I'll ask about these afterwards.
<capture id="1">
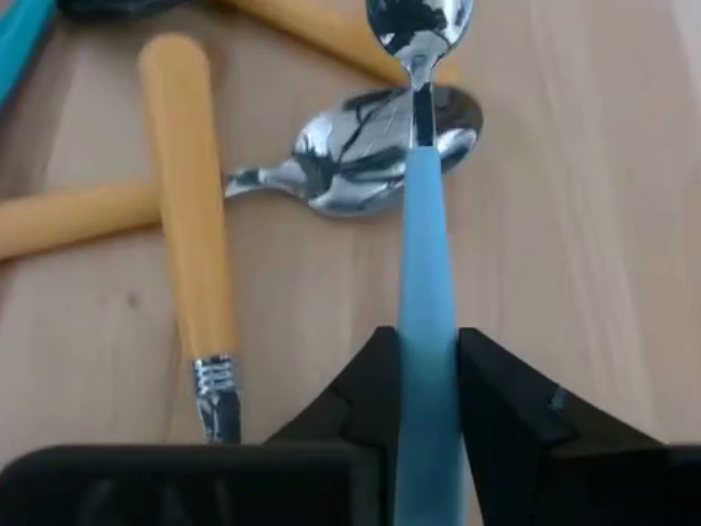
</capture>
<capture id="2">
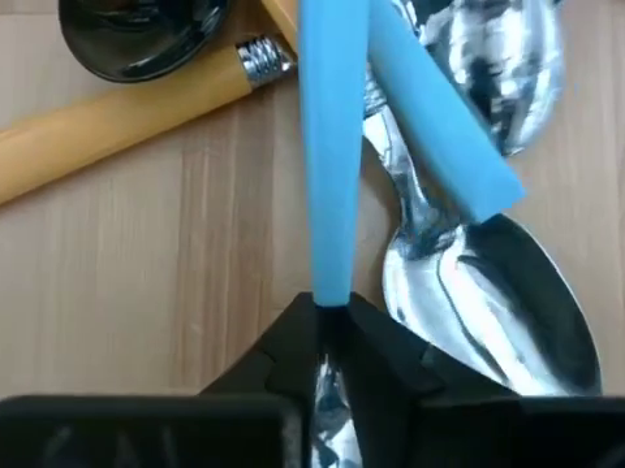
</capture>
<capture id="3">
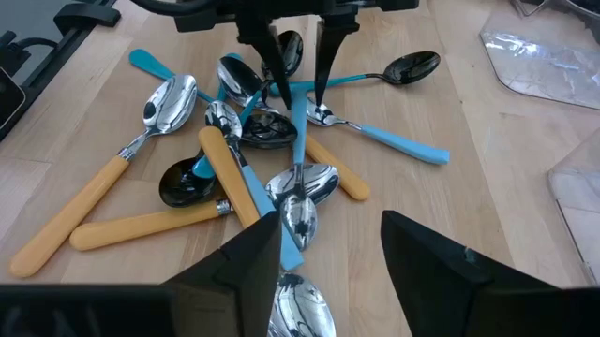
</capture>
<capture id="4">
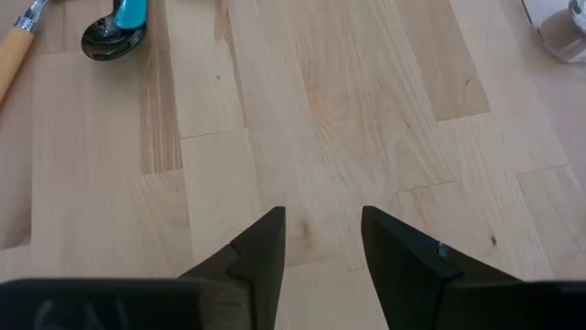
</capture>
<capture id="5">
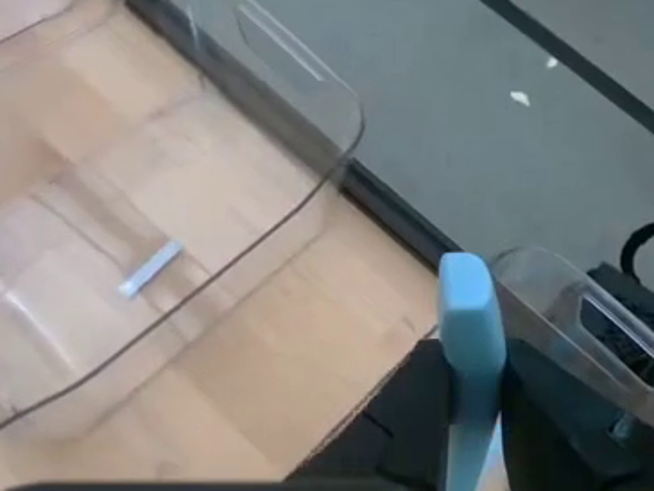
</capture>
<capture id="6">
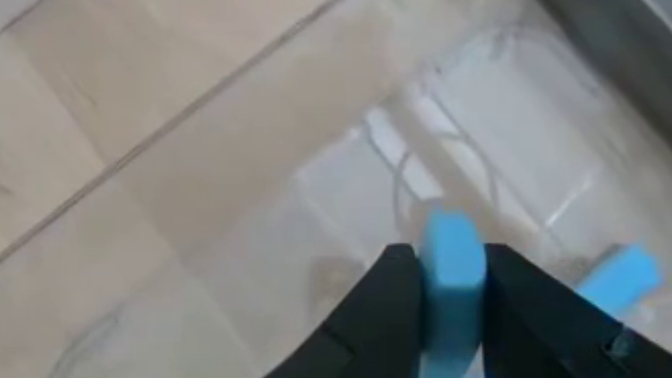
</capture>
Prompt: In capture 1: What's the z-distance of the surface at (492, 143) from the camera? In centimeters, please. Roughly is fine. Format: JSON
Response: {"estimate_cm": 16}

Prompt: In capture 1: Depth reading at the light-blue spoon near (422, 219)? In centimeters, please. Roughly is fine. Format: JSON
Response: {"estimate_cm": 11}

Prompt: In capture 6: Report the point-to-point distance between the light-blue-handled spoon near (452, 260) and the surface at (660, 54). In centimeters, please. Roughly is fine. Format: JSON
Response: {"estimate_cm": 15}

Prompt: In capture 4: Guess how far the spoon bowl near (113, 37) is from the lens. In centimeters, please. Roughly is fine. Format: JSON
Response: {"estimate_cm": 20}

